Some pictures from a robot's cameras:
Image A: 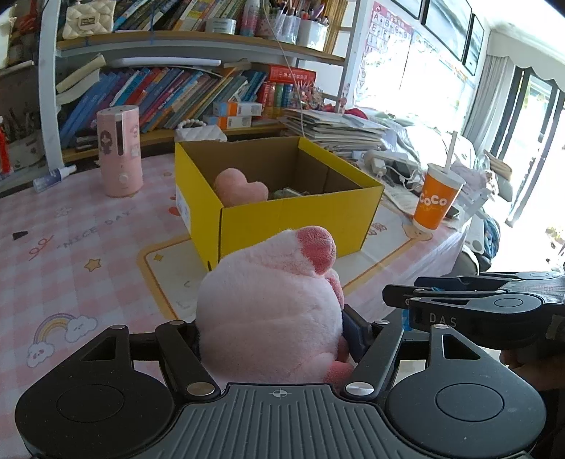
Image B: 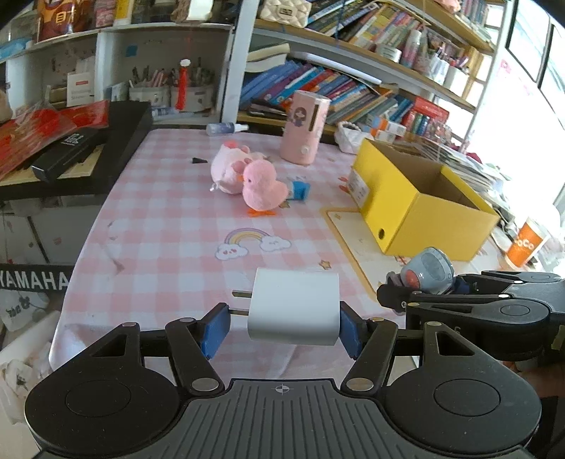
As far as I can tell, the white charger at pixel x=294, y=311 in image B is 132 millimeters from the camera.
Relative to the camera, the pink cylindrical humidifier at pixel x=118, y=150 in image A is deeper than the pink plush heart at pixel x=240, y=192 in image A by 54 millimeters.
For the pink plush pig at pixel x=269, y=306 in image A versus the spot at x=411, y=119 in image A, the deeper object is the spot at x=411, y=119 in image A.
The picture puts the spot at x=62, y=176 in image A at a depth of 463 millimeters.
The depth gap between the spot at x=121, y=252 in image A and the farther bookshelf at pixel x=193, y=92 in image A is 353 millimeters.
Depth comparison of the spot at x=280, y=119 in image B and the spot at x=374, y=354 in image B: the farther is the spot at x=280, y=119 in image B.
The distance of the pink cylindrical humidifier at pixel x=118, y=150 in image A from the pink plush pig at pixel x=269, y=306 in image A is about 442 millimeters.
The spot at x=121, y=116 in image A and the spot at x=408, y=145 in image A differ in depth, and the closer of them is the spot at x=121, y=116 in image A.
